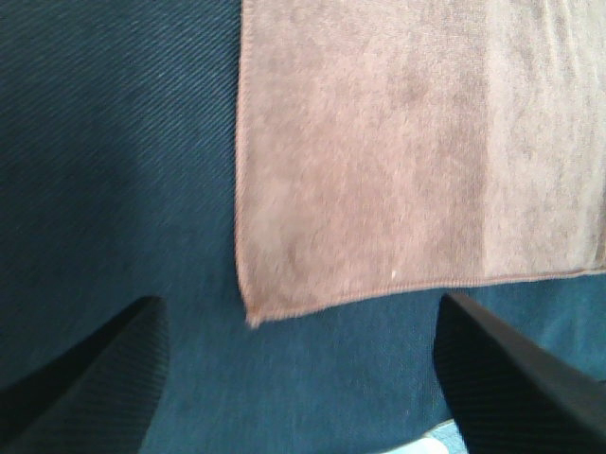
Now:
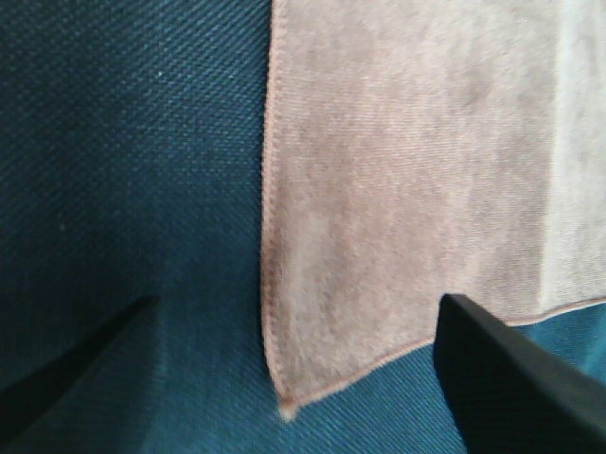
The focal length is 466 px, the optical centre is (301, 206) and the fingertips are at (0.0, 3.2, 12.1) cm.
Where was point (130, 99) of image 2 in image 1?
[139, 93]
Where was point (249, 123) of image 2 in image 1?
[225, 111]
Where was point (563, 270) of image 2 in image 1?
[512, 245]
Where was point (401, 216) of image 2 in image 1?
[351, 186]
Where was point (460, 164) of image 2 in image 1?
[402, 148]
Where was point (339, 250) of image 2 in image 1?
[299, 209]
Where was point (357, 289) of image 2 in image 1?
[315, 240]
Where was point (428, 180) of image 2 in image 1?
[374, 159]
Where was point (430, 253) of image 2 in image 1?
[379, 218]
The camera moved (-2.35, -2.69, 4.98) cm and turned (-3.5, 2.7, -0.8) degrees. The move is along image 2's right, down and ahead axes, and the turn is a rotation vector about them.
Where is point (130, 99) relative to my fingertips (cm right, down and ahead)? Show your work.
In image 1: (139, 93)
Lens distortion: small
Without the rotation = (139, 93) rotated by (3.5, -2.7, 0.8) degrees = (113, 58)
Disparity in y = 58 - 99 = -41 px
Pixels from centre = 58 - 206 = -148 px
Depth = (focal length · move down - pixels from centre · move ahead) / disparity = (466 · (-2.69) - (-148) · 4.98) / (-41) = (-1253.54 - (-737.04)) / (-41) = -516.5 / (-41) = 12.6 cm
Right of the camera = (x - centre x) · depth / focal length = (130 - 301) · 12.6 / 466 = -4.6 cm
Down from the camera = (y - centre y) · depth / focal length = (99 - 206) · 12.6 / 466 = -2.9 cm
Offset = (right, down, depth) - fingertips = (-4.6, -2.9, 12.6) - (0.0, 3.2, 12.1) = (-4.6, -6.1, 0.5) cm
Would closing now pinch that exact spot? no
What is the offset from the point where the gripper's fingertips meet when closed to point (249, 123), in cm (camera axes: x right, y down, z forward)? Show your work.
In image 1: (225, 111)
Lens distortion: small
Without the rotation = (225, 111) rotated by (3.5, -2.7, 0.8) degrees = (203, 79)
Disparity in x = 203 - 249 = -46 px
Pixels from centre = 203 - 301 = -98 px
Depth = (focal length · move right - pixels from centre · move ahead) / disparity = (466 · (-2.35) - (-98) · 4.98) / (-46) = (-1095.1 - (-488.04)) / (-46) = -607.06 / (-46) = 13.2 cm
Right of the camera = (x - centre x) · depth / focal length = (249 - 301) · 13.2 / 466 = -1.5 cm
Down from the camera = (y - centre y) · depth / focal length = (123 - 206) · 13.2 / 466 = -2.4 cm
Offset = (right, down, depth) - fingertips = (-1.5, -2.4, 13.2) - (0.0, 3.2, 12.1) = (-1.5, -5.6, 1.1) cm
Would closing now pinch that exact spot? no
